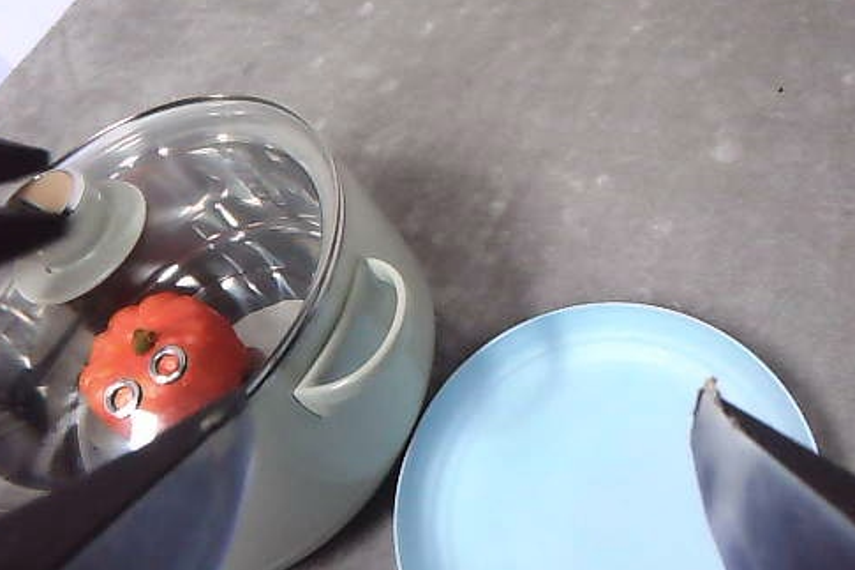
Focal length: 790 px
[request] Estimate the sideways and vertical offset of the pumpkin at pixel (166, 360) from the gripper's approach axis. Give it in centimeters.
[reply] left by 14.4 and down by 10.8
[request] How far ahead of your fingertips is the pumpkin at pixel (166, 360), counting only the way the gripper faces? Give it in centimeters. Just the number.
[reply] 21.6
